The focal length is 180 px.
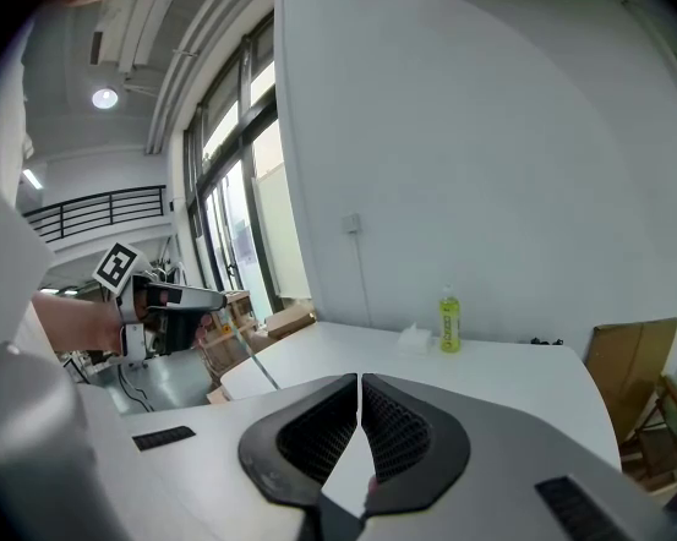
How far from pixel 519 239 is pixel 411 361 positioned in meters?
0.57

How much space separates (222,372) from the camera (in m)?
1.42

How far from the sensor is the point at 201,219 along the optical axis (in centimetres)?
287.1

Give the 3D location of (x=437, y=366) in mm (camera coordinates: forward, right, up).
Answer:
(458, 289, -284)

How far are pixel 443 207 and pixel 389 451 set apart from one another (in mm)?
735

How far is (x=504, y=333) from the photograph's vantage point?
0.54 m

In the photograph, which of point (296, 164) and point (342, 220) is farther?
point (296, 164)

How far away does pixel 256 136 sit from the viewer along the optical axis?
1.65m

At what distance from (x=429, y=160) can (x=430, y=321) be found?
2.170ft

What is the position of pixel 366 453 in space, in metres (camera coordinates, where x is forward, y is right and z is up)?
(0.268, 0.046, -0.363)

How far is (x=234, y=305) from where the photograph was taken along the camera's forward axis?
63.02 inches

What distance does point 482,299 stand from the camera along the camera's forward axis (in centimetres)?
57.9

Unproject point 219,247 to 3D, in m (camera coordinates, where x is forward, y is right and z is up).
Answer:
(2.664, -1.840, 0.363)

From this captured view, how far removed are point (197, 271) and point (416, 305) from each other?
409.4 cm

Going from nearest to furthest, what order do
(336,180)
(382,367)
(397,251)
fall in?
(382,367) < (397,251) < (336,180)

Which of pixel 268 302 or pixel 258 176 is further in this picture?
pixel 268 302

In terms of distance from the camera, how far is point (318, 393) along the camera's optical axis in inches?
3.16

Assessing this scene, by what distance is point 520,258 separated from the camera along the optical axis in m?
0.47

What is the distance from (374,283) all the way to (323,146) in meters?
0.74

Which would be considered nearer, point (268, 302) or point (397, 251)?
point (397, 251)

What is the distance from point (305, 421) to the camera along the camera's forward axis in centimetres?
6.3

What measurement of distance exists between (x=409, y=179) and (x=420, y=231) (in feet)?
0.71

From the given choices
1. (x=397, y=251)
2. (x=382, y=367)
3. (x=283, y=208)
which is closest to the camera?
(x=382, y=367)
